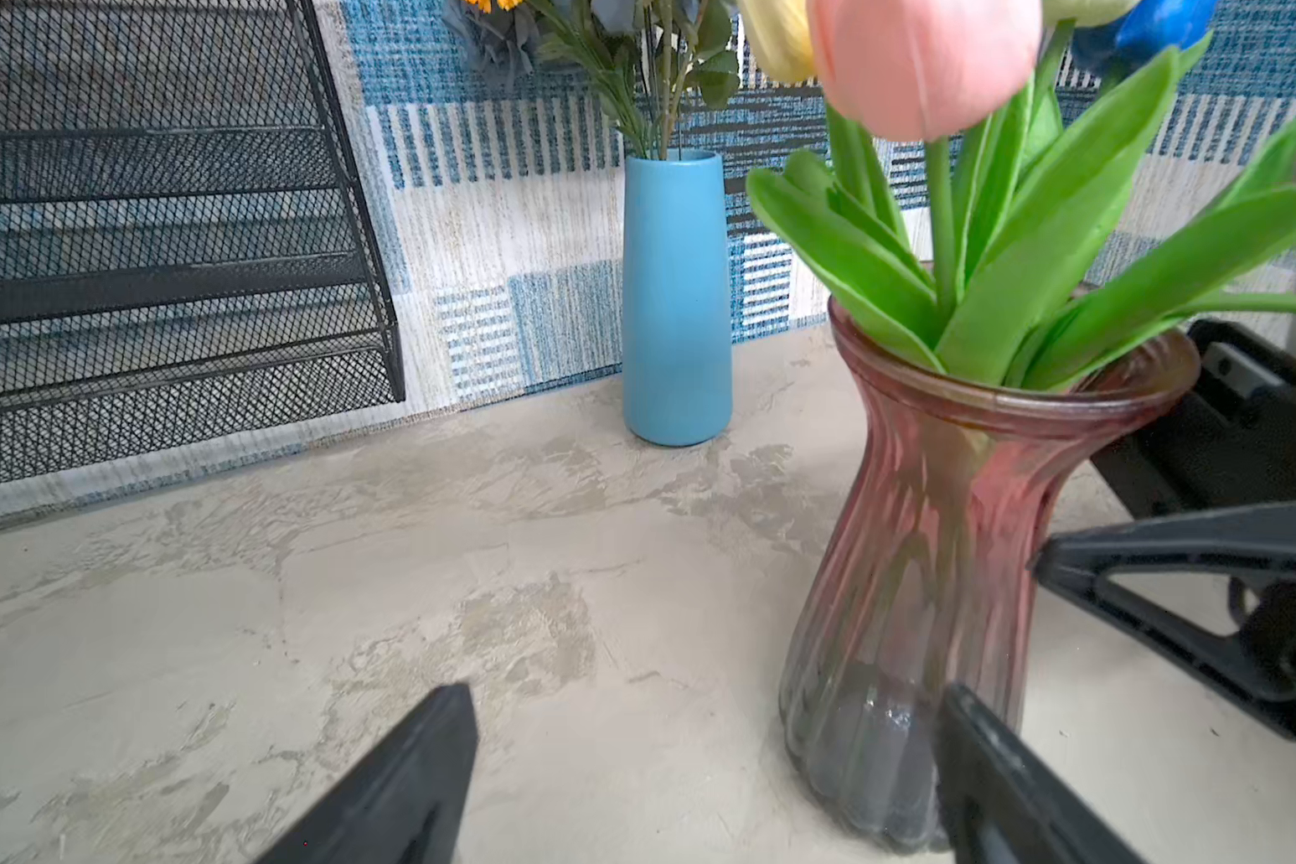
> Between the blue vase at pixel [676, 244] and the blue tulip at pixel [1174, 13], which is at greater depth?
The blue vase
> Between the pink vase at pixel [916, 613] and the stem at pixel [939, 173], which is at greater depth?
The pink vase
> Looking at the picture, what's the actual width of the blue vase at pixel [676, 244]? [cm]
Roughly 8.3 cm
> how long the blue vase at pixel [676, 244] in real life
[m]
Roughly 0.211 m
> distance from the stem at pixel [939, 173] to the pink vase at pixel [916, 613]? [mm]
Roughly 137 mm
